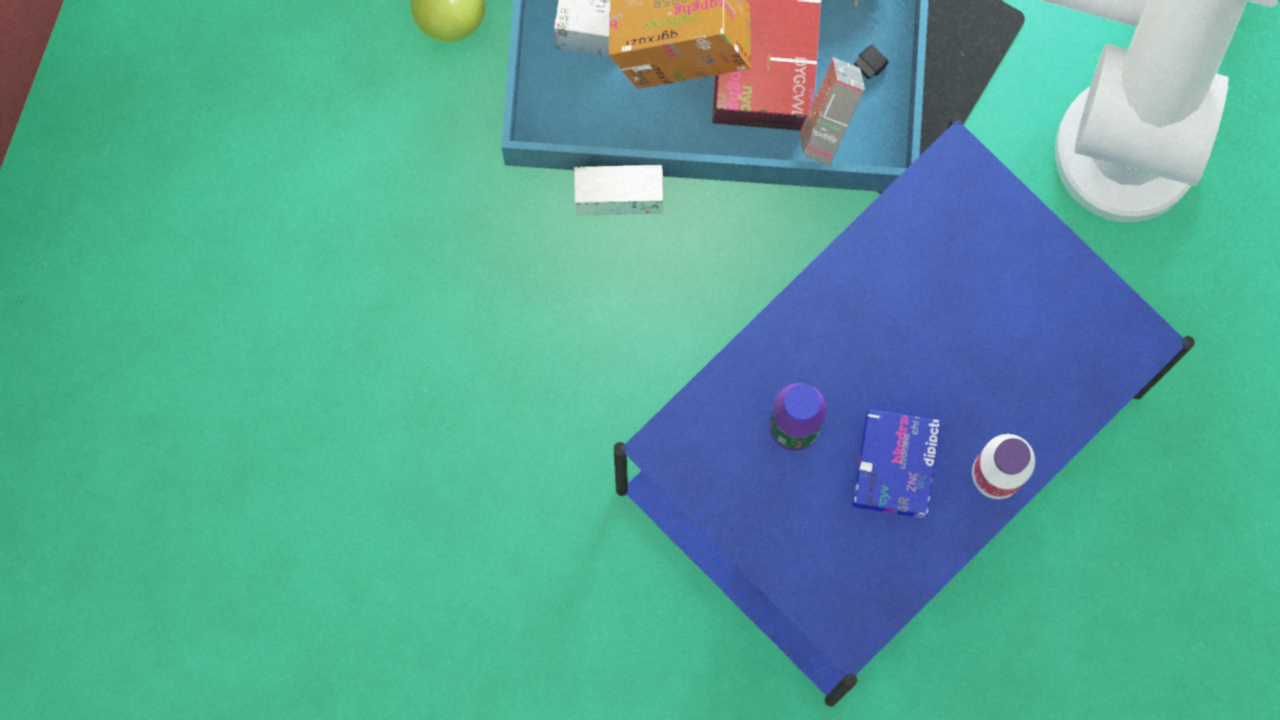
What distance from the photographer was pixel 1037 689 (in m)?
2.95

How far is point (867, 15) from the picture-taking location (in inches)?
120.44

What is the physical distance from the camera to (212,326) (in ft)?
9.88

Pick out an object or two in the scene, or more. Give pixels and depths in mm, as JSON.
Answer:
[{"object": "box", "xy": [618, 190], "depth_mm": 2972}]

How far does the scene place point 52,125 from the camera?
9.993 feet

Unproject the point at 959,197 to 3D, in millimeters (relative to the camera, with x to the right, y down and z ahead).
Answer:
(284, -144, 2743)

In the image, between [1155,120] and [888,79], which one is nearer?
[1155,120]

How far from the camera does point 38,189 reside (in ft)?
9.96

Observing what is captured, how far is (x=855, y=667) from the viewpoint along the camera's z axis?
267.2 centimetres

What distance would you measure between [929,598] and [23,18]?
1030 mm

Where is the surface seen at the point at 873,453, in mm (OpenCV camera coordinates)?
(202, 81, 2676)

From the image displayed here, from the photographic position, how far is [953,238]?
2.74 metres

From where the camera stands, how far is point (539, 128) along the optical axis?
3040 millimetres

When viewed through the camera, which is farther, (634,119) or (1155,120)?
(634,119)

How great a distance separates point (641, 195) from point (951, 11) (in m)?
0.37

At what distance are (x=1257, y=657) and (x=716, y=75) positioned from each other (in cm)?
76.6

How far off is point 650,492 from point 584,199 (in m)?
0.29
